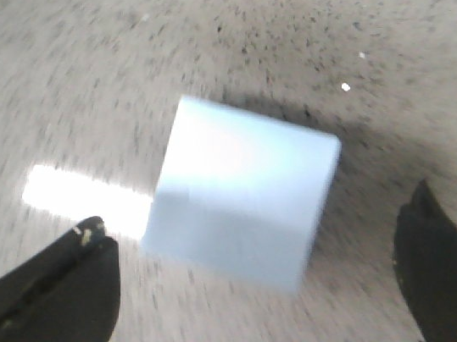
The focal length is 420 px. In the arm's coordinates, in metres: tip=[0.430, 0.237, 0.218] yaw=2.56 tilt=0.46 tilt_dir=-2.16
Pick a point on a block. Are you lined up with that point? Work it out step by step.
Block: pixel (242, 198)
Where the gripper would land: (254, 229)
Error right in the picture ≈ -0.004 m
Error up in the picture ≈ 0.011 m
Picture right, in the arm's axes = (cos(yaw), sin(yaw)) = (cos(2.56), sin(2.56)) = (-0.836, 0.549)
Picture up, in the arm's axes = (-sin(yaw), cos(yaw)) = (-0.549, -0.836)
Move = error right × picture right + error up × picture up = -0.004 × (-0.836, 0.549) + 0.011 × (-0.549, -0.836) = (-0.003, -0.011) m
Goal = tip + move = (0.430, 0.237) + (-0.003, -0.011) = (0.427, 0.226) m
Distance to move = √((-0.003)² + (-0.011)²) = 0.011 m
Lined up (within 0.02 m)? 0.011 < 0.02, so yes
